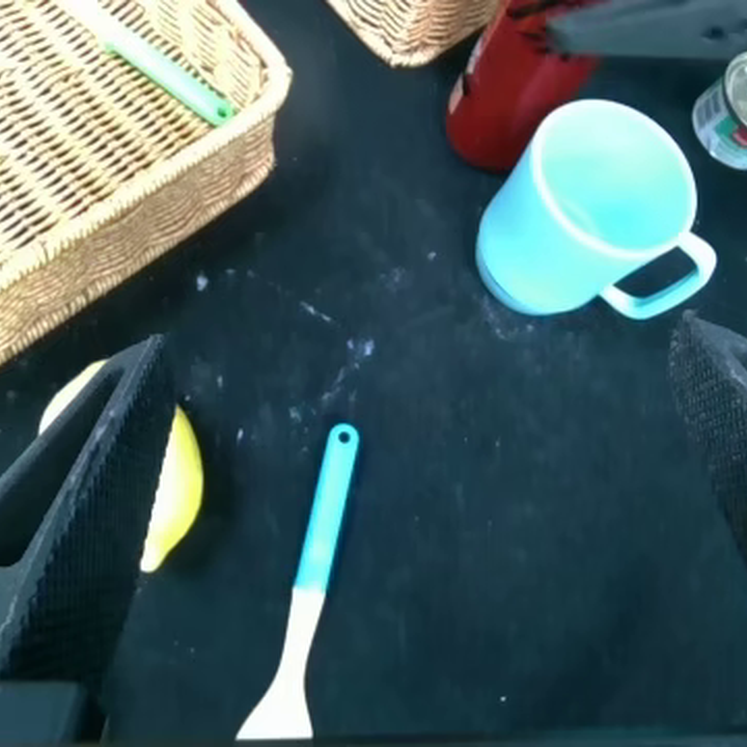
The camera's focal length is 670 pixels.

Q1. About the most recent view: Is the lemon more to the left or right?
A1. left

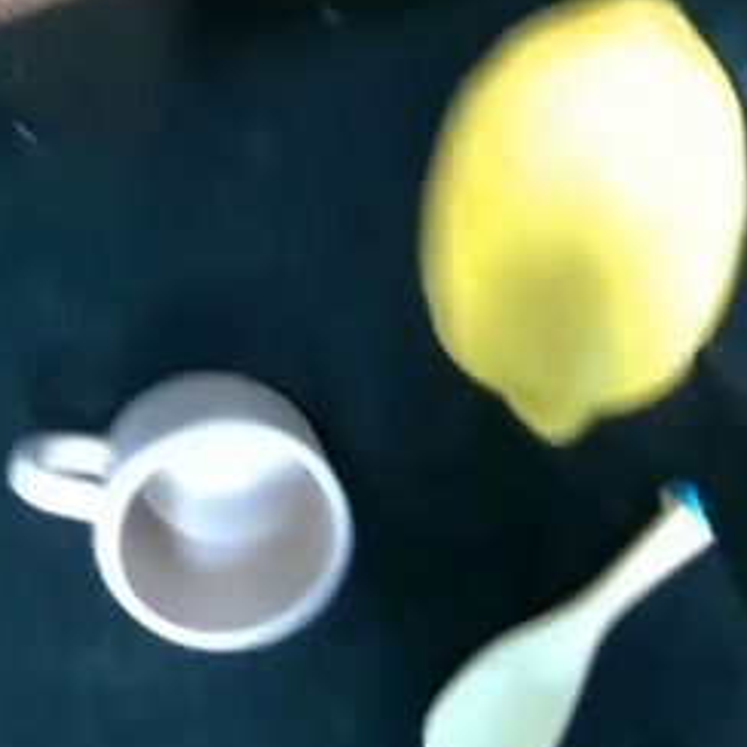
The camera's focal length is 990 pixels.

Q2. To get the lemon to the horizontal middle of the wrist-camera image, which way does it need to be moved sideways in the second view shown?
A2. left

